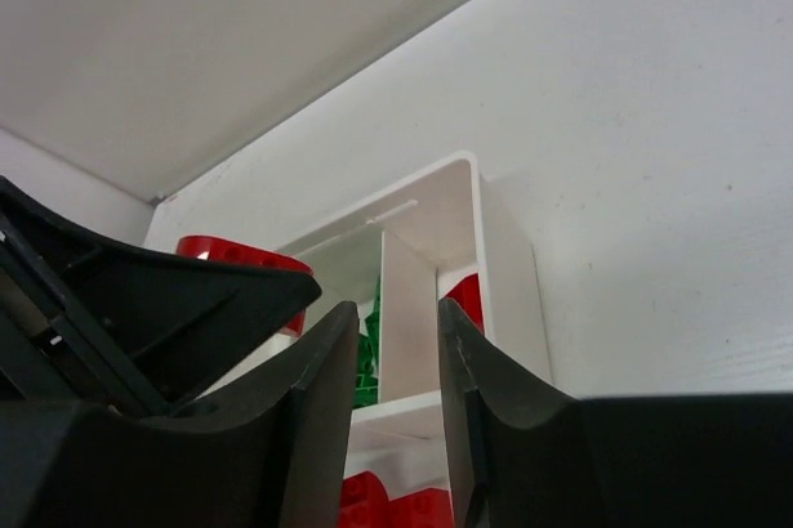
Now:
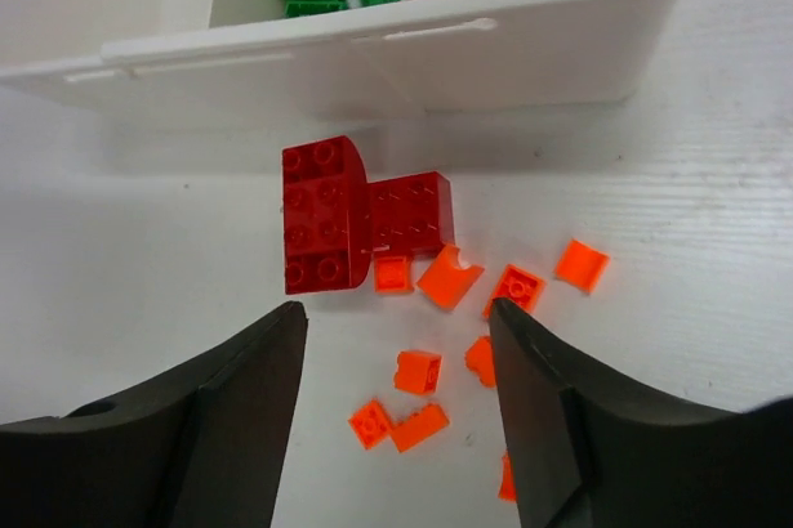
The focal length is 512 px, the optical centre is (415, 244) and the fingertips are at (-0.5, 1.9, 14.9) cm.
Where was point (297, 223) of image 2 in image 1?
out of view
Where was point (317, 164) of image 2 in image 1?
[350, 494]
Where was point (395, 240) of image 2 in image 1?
out of view
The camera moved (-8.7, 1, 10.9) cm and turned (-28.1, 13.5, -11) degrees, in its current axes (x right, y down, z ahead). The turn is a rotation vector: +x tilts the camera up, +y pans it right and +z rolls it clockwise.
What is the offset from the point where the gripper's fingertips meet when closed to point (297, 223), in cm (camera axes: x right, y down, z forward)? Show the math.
Same point in image 1: out of view, so can't triangulate
Depth by eye ≈ 21.1 cm
Right of the camera = (x − centre x) × depth ÷ focal length = (297 − 415) × 21.1 ÷ 512 = -4.9 cm
Down from the camera = (y − centre y) × depth ÷ focal length = (223 − 244) × 21.1 ÷ 512 = -0.9 cm
Offset = (right, down, depth) − fingertips = (-4.9, -0.9, 21.1) − (-0.5, 1.9, 14.9) = (-4.4, -2.8, 6.2) cm
Is that point where the fingertips would close? no
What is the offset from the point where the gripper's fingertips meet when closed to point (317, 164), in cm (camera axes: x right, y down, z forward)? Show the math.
Same point in image 1: (350, 494)
Lens distortion: small
Without the rotation = (350, 494) rotated by (28.1, -13.5, 11) degrees = (211, 205)
Disparity in x = 211 − 317 = -106 px
Pixels from centre = 211 − 415 = -204 px
Depth = (focal length × move right − pixels from centre × move ahead) ÷ disparity = (512 × (-8.7) − (-204) × 10.9) ÷ (-106) = (-4454.4 − (-2223.6)) ÷ (-106) = -2230.8 ÷ (-106) = 21.0 cm
Right of the camera = (x − centre x) × depth ÷ focal length = (317 − 415) × 21.0 ÷ 512 = -4.0 cm
Down from the camera = (y − centre y) × depth ÷ focal length = (164 − 244) × 21.0 ÷ 512 = -3.3 cm
Offset = (right, down, depth) − fingertips = (-4.0, -3.3, 21.0) − (-0.5, 1.9, 14.9) = (-3.5, -5.2, 6.1) cm
Is that point where the fingertips would close? no
